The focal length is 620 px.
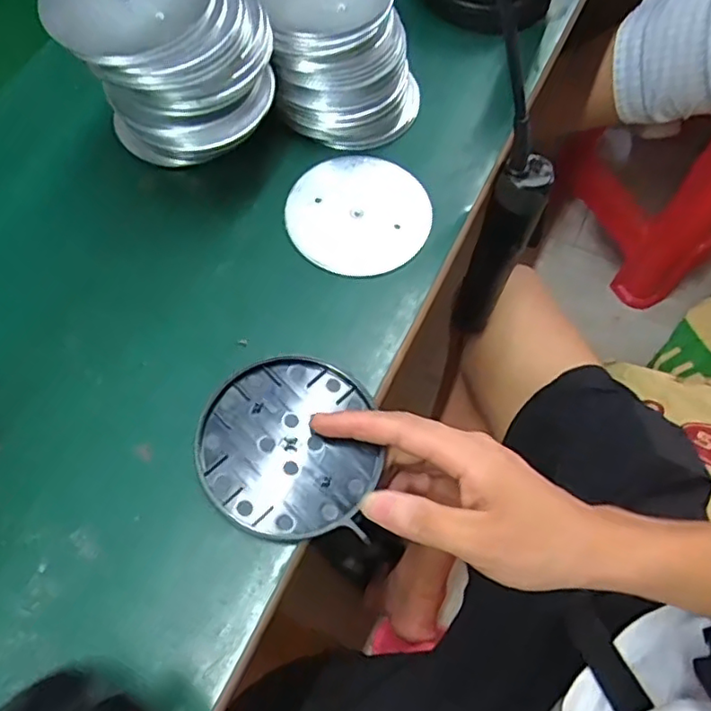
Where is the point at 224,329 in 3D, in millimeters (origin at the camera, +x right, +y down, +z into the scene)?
(-78, -15, 363)

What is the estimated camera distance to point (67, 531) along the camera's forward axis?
1.030 feet

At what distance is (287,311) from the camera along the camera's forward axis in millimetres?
368

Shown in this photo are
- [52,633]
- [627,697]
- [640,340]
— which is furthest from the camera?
[640,340]

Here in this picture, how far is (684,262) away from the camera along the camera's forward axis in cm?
116.2

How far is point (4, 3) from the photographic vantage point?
529mm

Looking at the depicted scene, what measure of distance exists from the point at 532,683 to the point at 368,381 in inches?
10.05

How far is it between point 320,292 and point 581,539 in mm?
197

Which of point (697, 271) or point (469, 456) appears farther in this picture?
point (697, 271)

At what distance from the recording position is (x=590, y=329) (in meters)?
1.170

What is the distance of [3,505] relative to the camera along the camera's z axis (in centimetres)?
31.8

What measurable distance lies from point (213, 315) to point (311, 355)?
0.065 meters

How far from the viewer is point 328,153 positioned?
427 mm

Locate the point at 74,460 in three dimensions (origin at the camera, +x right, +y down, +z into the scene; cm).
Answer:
(-15.3, 5.7, 32.9)

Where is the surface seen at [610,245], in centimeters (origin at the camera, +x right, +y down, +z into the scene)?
(49.2, -21.3, 121.4)

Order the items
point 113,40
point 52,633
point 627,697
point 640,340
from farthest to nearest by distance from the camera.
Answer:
point 640,340 → point 627,697 → point 113,40 → point 52,633

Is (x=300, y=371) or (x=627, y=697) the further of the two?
(x=627, y=697)

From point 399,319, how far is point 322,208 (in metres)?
0.093

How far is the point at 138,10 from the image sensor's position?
0.330m

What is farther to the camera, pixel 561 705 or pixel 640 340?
pixel 640 340

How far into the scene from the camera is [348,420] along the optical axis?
325 millimetres

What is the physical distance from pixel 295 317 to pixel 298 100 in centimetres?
14.6

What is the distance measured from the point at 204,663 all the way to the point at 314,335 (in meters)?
0.179
